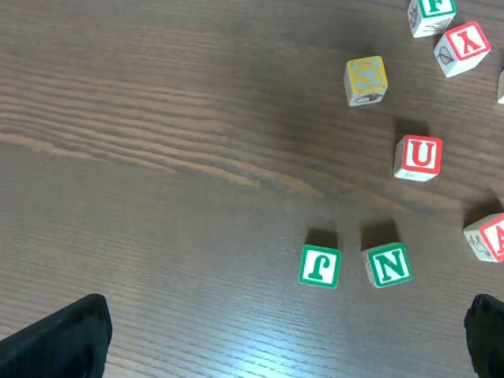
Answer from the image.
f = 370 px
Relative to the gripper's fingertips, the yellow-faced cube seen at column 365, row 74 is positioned 70 mm to the right, 22 mm up and 252 mm forward.
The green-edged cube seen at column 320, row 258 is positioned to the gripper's right.
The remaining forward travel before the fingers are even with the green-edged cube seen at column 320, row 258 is 163 mm.
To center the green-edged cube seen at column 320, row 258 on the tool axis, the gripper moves 29 mm to the right and 104 mm down.
